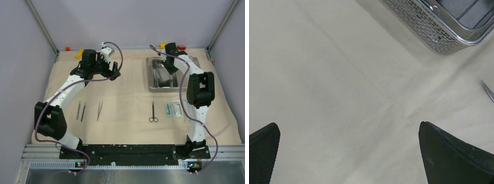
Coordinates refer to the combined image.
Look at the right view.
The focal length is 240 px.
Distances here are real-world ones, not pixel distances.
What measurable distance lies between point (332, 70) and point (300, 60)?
0.048m

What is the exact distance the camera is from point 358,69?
359mm

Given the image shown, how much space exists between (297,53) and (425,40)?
0.196 m

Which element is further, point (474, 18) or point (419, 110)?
point (474, 18)

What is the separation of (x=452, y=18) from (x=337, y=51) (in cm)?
16.7

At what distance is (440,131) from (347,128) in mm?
226

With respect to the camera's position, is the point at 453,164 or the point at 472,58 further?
the point at 472,58

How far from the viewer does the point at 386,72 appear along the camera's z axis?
1.205 feet

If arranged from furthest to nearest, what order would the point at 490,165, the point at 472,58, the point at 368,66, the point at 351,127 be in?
the point at 472,58, the point at 368,66, the point at 351,127, the point at 490,165

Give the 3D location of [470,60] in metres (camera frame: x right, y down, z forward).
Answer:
(0.157, -0.050, 0.402)

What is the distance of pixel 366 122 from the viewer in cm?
34.5

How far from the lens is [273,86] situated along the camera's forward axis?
32.7 cm

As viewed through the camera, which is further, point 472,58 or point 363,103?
point 472,58

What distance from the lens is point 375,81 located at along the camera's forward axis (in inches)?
14.19

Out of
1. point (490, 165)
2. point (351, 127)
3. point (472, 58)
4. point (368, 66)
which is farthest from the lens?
point (472, 58)

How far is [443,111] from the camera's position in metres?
0.373

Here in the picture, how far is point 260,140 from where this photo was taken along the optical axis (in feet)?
0.365

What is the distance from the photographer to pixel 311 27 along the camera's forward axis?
358 mm

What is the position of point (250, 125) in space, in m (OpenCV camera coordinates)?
(-0.163, 0.046, 0.309)

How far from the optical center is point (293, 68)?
338 millimetres

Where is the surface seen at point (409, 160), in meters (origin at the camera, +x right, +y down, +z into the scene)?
(0.053, 0.097, 0.346)

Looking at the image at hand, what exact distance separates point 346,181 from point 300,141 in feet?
0.269

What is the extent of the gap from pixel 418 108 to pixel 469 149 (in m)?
0.266
